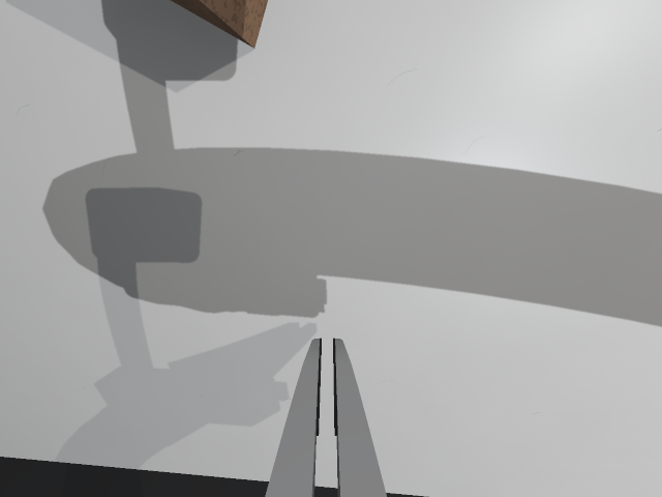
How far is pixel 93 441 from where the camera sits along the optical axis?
21.5 centimetres

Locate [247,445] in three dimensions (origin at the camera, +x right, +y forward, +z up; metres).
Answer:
(-0.066, 0.194, -0.157)

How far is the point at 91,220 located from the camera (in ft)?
0.399

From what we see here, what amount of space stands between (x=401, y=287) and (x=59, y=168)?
169 mm

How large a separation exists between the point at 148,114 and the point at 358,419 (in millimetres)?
139

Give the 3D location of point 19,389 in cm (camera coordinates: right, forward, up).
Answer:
(-24.5, 19.2, -11.1)

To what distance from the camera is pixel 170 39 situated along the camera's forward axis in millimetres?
88

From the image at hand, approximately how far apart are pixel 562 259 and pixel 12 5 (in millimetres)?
236

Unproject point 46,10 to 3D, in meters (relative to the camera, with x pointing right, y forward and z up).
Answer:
(-0.102, 0.088, 0.085)

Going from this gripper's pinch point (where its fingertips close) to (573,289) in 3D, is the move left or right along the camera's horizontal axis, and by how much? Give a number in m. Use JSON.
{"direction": "right", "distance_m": 0.114}

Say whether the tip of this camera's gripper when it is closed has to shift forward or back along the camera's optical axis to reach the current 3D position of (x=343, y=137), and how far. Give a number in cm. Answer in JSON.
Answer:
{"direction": "back", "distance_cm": 1.9}

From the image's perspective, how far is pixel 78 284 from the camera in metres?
0.140

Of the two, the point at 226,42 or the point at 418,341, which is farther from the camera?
the point at 418,341

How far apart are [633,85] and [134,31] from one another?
17.2cm

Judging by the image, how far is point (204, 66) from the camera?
9.0 cm

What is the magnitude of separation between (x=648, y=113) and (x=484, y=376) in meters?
0.134

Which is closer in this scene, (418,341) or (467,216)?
(467,216)

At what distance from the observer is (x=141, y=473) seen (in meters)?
0.342

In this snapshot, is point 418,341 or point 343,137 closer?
point 343,137

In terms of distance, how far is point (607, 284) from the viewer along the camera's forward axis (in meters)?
0.110

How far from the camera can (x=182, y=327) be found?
0.147 meters

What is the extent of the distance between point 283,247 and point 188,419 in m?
0.171

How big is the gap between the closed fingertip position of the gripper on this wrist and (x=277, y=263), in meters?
0.045

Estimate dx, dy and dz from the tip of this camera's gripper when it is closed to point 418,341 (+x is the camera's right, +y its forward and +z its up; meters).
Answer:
(0.050, 0.020, -0.007)

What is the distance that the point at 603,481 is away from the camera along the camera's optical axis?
170mm
